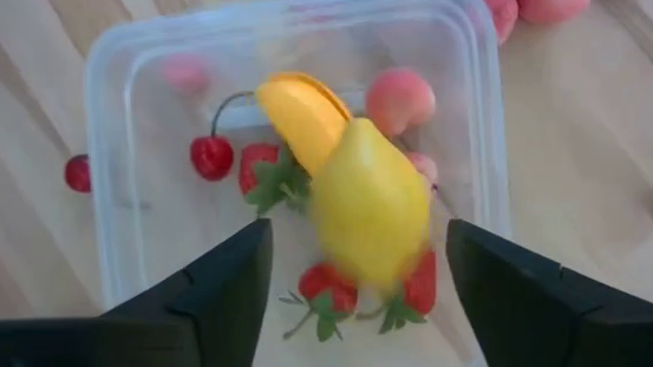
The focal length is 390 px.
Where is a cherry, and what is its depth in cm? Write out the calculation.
Position in the image: (77, 166)
Edge pixels: (77, 155), (77, 191)
Span in the image = 191 - 155 = 36 px
True span ≈ 2.2 cm
Distance = focal length × true span / span in the image = 390 × 2.2 / 36 = 23.8 cm
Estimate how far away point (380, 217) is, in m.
0.13
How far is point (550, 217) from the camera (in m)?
0.20
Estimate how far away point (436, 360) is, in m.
0.21
